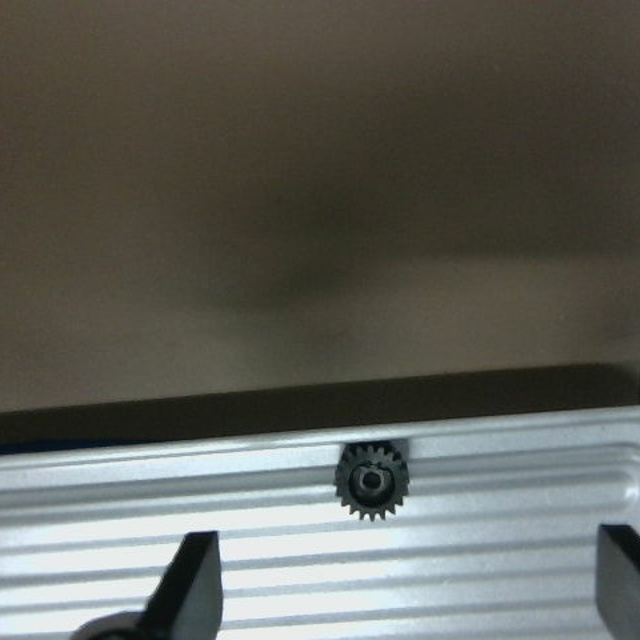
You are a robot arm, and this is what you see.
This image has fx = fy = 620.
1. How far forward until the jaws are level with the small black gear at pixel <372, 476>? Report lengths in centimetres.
Around 2.1 centimetres to go.
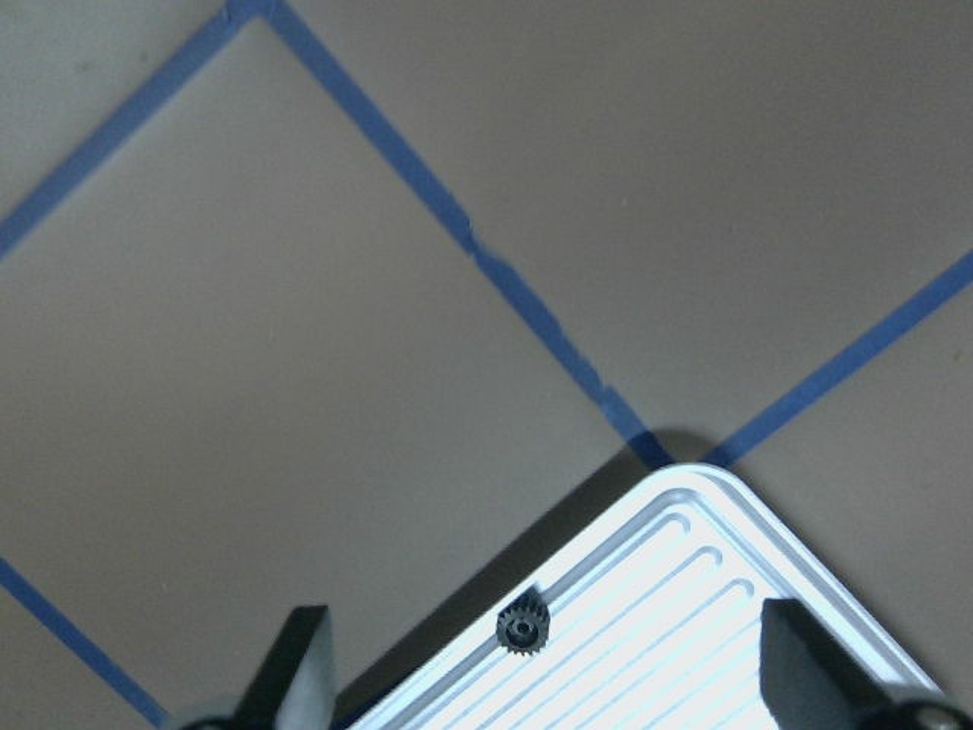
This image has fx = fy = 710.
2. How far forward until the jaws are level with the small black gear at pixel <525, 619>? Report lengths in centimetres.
Around 12.3 centimetres to go.
